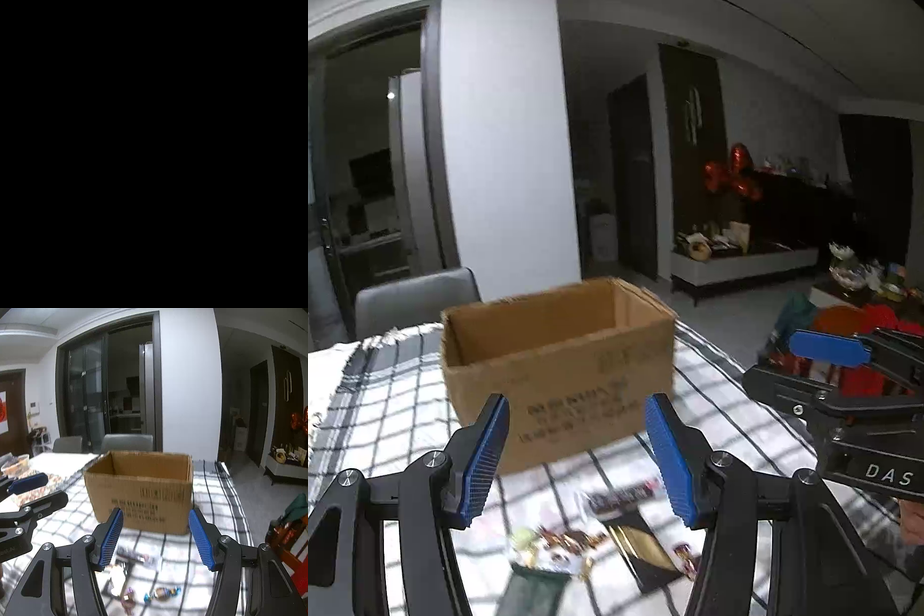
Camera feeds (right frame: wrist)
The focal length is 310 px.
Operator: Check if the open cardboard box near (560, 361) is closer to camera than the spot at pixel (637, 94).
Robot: yes
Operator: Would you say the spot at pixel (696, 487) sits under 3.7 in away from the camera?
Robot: yes
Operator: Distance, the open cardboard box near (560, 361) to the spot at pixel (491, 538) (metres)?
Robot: 0.190 m
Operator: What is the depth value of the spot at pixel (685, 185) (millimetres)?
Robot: 2496 mm
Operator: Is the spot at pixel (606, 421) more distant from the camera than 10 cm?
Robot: yes
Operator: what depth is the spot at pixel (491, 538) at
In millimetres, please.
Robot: 214 mm
